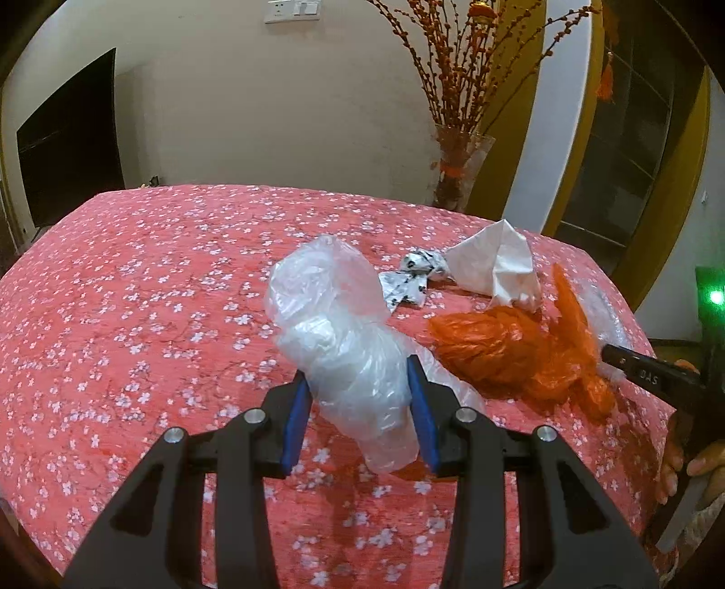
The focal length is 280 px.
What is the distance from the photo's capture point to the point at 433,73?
1.164ft

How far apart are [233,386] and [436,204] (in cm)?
50.2

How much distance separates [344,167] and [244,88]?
438 millimetres

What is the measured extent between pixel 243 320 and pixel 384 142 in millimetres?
749

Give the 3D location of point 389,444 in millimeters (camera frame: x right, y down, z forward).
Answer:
(12, 62, 104)

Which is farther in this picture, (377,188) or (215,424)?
(377,188)

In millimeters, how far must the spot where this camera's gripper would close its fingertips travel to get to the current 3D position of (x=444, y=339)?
76

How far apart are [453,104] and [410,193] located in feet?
1.568

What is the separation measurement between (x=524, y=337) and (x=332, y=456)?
14.8 centimetres

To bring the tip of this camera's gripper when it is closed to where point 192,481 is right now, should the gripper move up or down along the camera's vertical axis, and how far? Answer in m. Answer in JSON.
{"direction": "down", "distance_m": 0.017}

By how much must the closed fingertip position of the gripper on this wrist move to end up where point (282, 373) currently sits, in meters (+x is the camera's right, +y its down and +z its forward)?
(-0.054, 0.018, 0.050)

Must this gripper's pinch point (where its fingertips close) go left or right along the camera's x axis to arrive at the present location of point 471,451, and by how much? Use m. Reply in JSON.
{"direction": "right", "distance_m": 0.029}

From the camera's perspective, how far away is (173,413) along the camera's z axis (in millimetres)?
141

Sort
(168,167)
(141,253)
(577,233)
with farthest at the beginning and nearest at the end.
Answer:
(577,233) → (168,167) → (141,253)

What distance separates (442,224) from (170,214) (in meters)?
0.418

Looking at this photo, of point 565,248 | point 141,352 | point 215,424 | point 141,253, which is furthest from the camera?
point 565,248

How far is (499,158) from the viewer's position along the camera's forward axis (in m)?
0.721

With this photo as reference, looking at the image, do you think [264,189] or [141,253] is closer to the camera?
[141,253]

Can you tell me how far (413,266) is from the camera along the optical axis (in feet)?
0.868

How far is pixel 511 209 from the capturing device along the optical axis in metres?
0.842

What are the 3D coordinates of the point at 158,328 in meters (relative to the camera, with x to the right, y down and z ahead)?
(-0.172, 0.027, 0.190)

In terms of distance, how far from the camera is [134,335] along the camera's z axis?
0.179 m

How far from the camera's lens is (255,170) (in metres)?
0.829

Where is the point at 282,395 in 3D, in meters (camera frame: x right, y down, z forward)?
(-0.026, 0.034, 0.088)

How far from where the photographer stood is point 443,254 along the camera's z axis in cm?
26.0

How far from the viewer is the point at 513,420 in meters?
0.166

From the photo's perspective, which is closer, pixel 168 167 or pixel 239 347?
pixel 239 347
